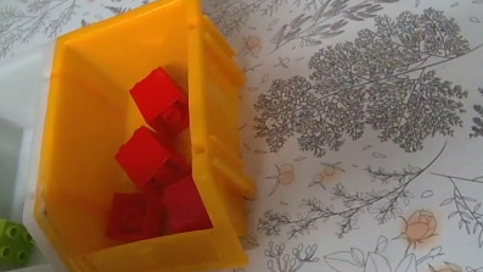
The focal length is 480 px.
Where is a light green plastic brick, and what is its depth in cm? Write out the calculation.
Location: (6, 242)
Opposite edges: (1, 261), (14, 222)
Apparent size = sqrt((14 - 1)**2 + (261 - 222)**2) = 41 px
Real size ~ 3.1 cm
Depth = focal length * real size / apparent size = 480 * 3.1 / 41 = 36.3 cm
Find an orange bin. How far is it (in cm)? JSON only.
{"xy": [101, 59], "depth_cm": 35.9}
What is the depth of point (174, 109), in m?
0.353
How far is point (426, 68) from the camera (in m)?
0.315
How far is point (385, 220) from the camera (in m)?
0.288
